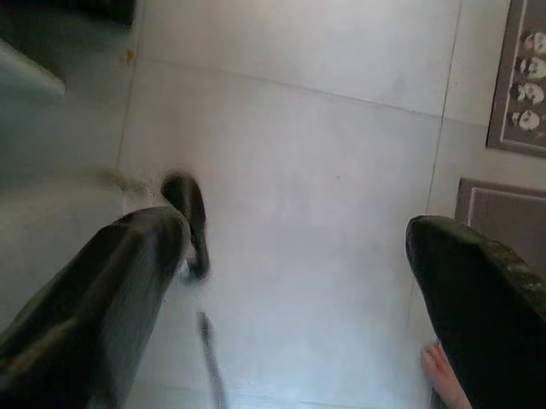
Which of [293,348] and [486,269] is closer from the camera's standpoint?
[486,269]

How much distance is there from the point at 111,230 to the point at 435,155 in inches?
26.84

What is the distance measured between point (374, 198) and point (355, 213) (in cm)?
4.6

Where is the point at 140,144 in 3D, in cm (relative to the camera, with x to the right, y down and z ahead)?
(-21.5, -9.6, 57.4)

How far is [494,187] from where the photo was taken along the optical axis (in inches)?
26.37

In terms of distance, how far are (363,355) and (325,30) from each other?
2.019ft

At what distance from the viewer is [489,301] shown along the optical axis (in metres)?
0.068

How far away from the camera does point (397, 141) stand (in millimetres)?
637

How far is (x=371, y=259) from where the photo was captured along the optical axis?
2.128 ft

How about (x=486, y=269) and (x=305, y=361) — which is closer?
(x=486, y=269)

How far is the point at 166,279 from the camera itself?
9.2 centimetres

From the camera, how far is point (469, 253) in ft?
0.238

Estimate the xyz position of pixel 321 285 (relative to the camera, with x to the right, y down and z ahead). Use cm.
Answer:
(9.8, 15.9, 64.3)

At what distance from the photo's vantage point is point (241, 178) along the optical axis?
0.608 m

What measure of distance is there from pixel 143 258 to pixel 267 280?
1.879 ft

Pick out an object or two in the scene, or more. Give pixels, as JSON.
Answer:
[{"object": "grey rug", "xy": [504, 214]}]

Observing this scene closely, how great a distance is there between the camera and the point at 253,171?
1.999 feet
